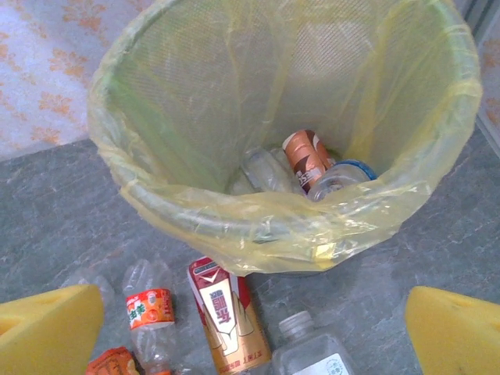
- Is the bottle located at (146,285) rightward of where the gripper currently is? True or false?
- False.
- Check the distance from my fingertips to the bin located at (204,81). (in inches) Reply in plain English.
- Right now, the bin located at (204,81) is 11.8 in from the gripper tips.
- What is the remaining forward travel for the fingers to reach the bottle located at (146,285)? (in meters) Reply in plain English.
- Counting only the direction the gripper points, the bottle located at (146,285) is ahead of the jaw tips by 0.230 m.
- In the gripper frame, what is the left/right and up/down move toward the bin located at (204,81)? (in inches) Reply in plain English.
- Aligning the claw with the bin located at (204,81) in the gripper's own frame takes 2.2 in left and 1.0 in up.
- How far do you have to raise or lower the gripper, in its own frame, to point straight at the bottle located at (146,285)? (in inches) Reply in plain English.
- The up/down offset of the bottle located at (146,285) from the tool axis, in the gripper frame, is 8.6 in down.
